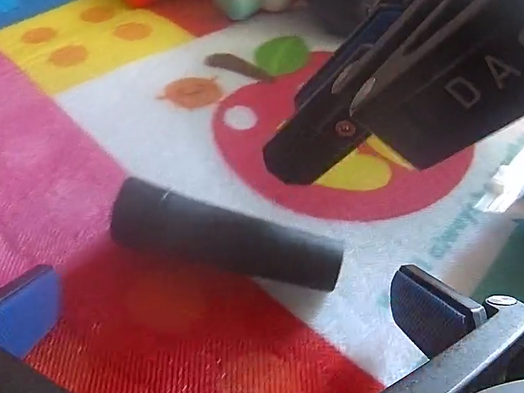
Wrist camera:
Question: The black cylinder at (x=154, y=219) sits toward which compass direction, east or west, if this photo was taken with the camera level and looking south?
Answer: east

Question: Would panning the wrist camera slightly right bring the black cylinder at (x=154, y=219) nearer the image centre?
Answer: no

